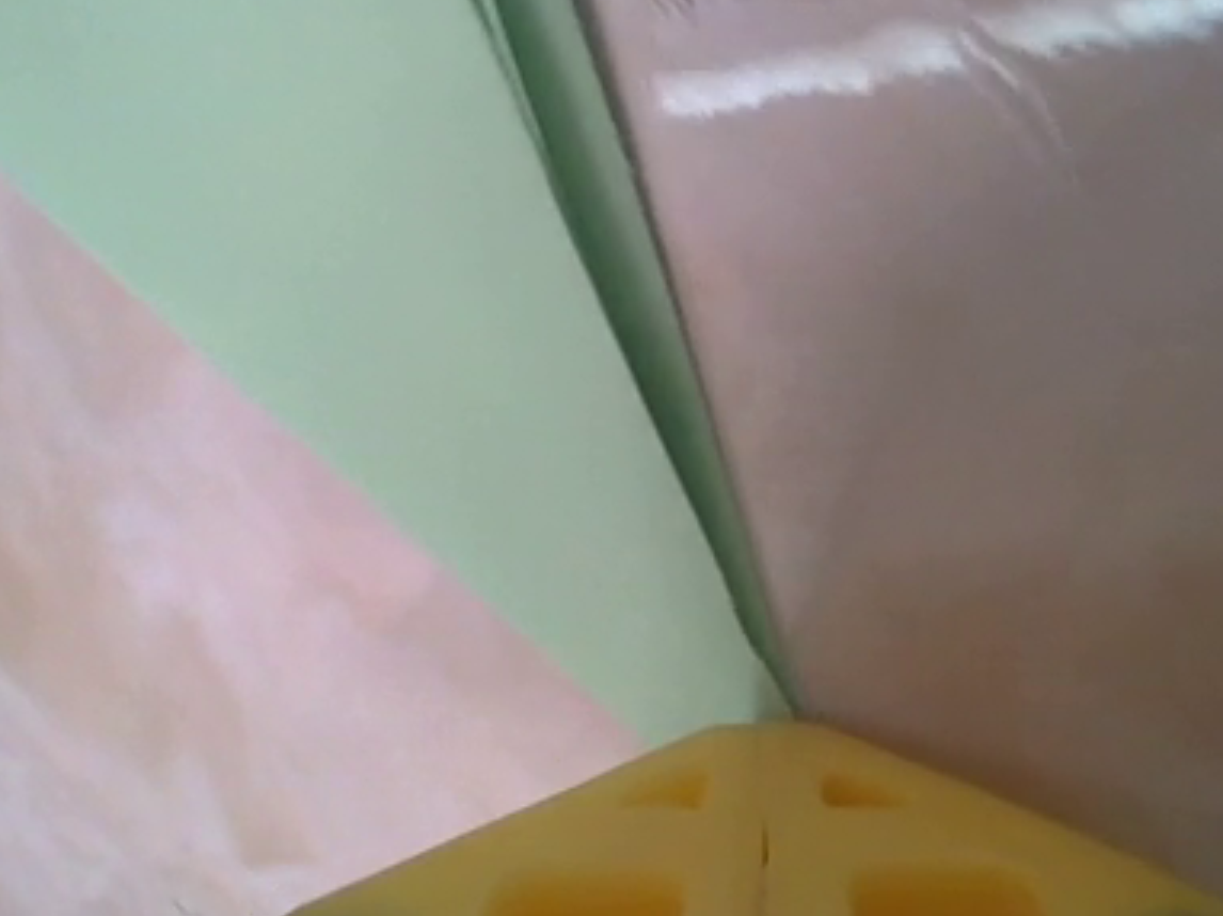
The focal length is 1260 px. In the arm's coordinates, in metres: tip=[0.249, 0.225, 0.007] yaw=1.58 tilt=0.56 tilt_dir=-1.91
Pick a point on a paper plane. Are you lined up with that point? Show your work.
Paper plane: at (126, 14)
Where the gripper would land: (775, 790)
Gap right in the picture ~ -0.063 m
Gap up in the picture ~ 0.056 m
Picture right, in the arm's axes = (cos(yaw), sin(yaw)) = (cos(1.58), sin(1.58)) = (-0.009, 1.000)
Picture up, in the arm's axes = (-sin(yaw), cos(yaw)) = (-1.000, -0.009)
Move = gap right * picture right + gap up * picture up = -0.063 * (-0.009, 1.000) + 0.056 * (-1.000, -0.009) = (-0.055, -0.064) m
Goal = tip + move = (0.249, 0.225) + (-0.055, -0.064) = (0.194, 0.161) m
Length of the move = sqrt((-0.055)**2 + (-0.064)**2) = 0.084 m
Lined up (within 0.02 m)? 0.084 >= 0.02, so no
